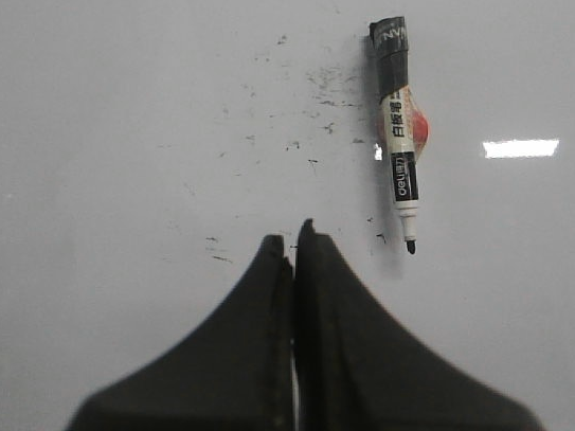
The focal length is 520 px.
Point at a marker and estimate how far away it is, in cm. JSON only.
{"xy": [387, 33], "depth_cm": 30.2}
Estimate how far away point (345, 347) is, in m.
0.072
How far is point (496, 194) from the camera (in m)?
0.316
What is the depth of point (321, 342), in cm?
8.1
